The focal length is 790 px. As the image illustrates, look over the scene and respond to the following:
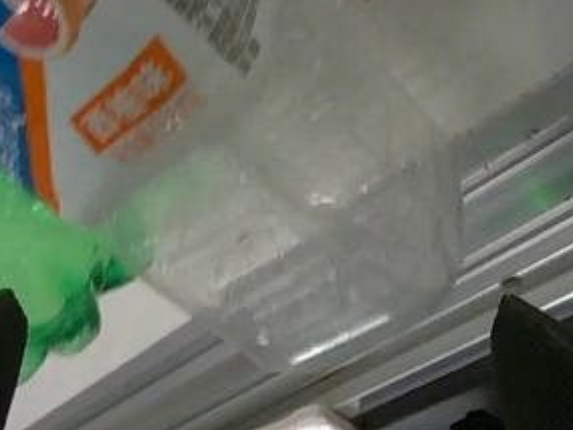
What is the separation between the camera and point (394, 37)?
0.650 feet

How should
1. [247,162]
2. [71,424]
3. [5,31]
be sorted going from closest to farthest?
[5,31], [247,162], [71,424]

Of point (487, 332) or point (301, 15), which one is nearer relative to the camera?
point (301, 15)

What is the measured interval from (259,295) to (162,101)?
0.055 metres

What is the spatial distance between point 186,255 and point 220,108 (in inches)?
1.55

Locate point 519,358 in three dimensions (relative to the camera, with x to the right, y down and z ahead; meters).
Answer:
(0.039, 0.024, 0.132)

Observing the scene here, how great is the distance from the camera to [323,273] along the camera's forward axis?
6.76 inches

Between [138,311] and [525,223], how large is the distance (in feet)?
0.452

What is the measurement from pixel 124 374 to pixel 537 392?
0.225 m

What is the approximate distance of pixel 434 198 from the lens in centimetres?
18.1

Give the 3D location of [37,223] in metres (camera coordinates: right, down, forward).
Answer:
(-0.057, 0.002, 0.180)

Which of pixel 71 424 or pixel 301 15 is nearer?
pixel 301 15

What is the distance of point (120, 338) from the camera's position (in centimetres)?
29.4

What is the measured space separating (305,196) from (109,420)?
22.8 centimetres

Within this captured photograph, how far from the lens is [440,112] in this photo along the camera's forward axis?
21.2cm

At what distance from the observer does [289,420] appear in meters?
0.321

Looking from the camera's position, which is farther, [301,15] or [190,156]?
[301,15]

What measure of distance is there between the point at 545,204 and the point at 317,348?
0.360 feet

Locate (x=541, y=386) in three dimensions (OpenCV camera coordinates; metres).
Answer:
(0.039, 0.026, 0.120)

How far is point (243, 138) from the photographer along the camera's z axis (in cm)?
15.2

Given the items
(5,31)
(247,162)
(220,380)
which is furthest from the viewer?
(220,380)

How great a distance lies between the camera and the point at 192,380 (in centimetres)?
32.5

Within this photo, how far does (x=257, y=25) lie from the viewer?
14.8cm
